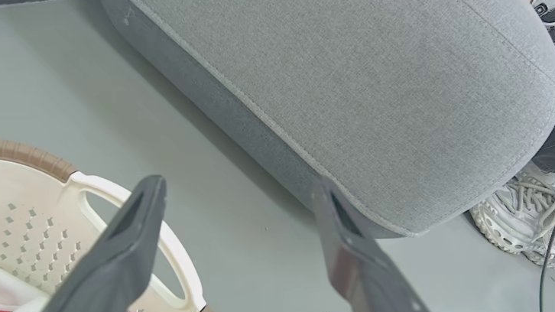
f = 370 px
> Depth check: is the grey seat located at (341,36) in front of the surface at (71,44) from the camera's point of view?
Yes
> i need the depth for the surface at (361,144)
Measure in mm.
396 mm
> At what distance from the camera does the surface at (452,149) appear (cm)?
37.1 cm
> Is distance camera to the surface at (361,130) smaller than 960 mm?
Yes
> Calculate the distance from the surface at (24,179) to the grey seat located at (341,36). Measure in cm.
29.4 cm
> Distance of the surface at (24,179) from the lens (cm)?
20.8 cm
